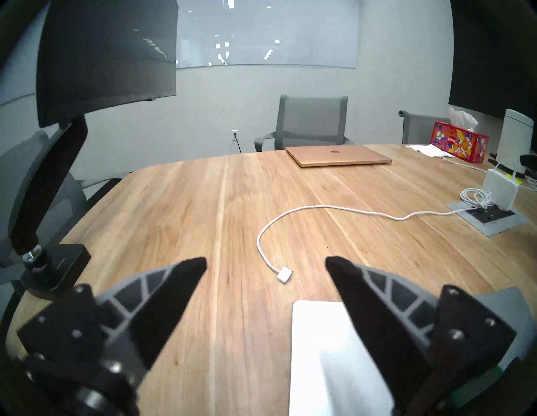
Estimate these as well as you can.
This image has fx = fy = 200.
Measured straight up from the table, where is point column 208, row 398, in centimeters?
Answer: About 0.0cm
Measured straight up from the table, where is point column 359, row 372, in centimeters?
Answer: About 1.5cm
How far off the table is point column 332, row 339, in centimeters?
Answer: About 1.5cm
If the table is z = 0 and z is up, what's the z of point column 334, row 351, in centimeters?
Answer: About 1.5cm
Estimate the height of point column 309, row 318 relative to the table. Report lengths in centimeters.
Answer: About 1.6cm
